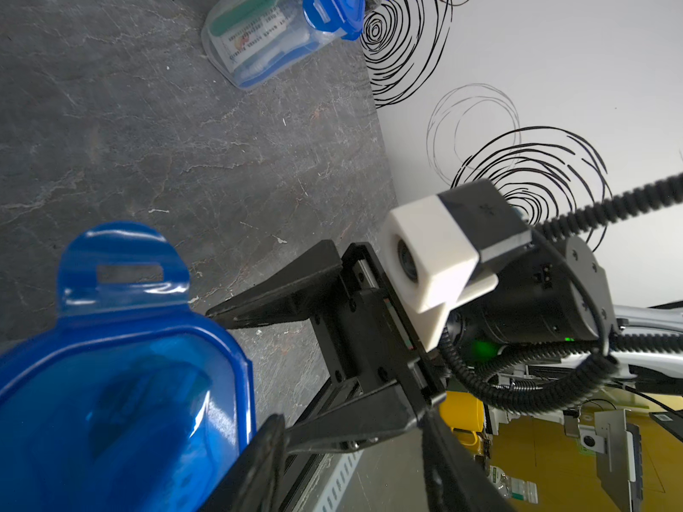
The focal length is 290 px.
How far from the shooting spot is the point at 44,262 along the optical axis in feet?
0.592

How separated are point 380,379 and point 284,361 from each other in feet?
0.658

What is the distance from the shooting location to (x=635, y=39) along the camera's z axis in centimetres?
46.4

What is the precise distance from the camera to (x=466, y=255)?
0.094 m

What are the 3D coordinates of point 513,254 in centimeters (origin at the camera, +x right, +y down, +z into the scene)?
(6.2, 0.0, 10.1)

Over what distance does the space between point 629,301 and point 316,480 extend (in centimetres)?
69.0

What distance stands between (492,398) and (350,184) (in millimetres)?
411

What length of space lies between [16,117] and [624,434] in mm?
921

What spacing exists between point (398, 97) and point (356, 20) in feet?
1.501

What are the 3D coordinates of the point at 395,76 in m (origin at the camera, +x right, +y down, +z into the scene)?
(0.126, -0.387, 0.658)

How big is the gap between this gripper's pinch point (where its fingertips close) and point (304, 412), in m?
0.283

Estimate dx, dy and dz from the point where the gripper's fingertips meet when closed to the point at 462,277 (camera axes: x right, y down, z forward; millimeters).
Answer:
(39, -45, 4)

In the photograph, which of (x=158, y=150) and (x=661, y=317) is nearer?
(x=158, y=150)

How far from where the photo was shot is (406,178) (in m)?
0.715

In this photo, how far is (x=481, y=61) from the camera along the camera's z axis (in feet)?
1.883

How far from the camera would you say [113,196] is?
21.4 centimetres

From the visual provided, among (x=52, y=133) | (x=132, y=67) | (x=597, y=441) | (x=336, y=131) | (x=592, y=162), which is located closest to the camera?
(x=52, y=133)

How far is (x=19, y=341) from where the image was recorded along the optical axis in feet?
0.550

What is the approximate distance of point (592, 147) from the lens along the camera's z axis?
528 millimetres

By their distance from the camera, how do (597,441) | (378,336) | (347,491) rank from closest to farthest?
(378,336) < (347,491) < (597,441)

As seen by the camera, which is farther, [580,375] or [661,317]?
[661,317]

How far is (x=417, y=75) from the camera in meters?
0.636

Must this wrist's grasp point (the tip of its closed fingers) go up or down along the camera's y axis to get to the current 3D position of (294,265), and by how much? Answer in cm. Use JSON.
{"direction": "up", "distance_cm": 4.6}

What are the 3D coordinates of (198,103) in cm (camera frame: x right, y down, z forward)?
(-13.7, -13.7, 28.2)

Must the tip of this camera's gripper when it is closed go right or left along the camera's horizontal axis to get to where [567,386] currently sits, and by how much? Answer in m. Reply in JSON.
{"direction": "right", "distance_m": 0.093}

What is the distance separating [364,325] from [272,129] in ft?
0.940

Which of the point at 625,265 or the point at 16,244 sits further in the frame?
the point at 625,265
